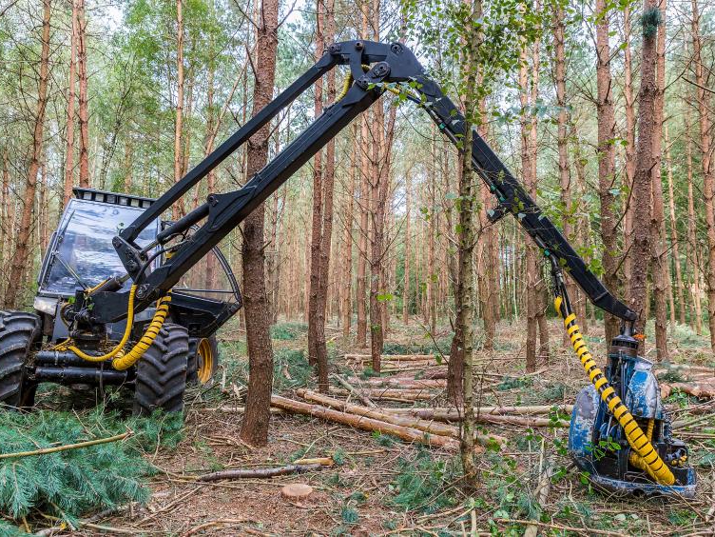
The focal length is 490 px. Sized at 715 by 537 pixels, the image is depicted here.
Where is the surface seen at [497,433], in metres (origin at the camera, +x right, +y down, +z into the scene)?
(1.54, 1.81, 5.41)

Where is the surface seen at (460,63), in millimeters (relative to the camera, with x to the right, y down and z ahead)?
(792, -1573, 3779)

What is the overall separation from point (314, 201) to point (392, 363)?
4049 millimetres

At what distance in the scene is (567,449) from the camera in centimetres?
386

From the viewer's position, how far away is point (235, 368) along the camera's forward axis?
8160 mm

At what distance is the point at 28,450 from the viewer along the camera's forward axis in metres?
3.25

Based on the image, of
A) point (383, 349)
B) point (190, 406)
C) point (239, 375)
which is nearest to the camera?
point (190, 406)

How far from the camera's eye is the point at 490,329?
12.7 meters

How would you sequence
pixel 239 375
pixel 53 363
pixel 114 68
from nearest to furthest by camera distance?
pixel 53 363 < pixel 239 375 < pixel 114 68

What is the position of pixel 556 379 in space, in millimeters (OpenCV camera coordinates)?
(3187, 1773, 7878)

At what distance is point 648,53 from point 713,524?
417cm

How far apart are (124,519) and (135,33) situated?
49.7 feet

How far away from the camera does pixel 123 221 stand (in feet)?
20.0

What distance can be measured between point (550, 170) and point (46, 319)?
915 inches

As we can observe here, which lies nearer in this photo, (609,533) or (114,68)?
(609,533)

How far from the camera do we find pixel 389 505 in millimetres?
3674

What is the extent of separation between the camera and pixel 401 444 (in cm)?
501

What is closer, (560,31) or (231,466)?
(231,466)

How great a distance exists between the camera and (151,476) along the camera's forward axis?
4071mm

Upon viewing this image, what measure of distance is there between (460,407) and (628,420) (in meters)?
2.85

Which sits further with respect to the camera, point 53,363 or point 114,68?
point 114,68

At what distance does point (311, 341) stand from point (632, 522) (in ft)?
20.9

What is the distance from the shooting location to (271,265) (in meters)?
18.7
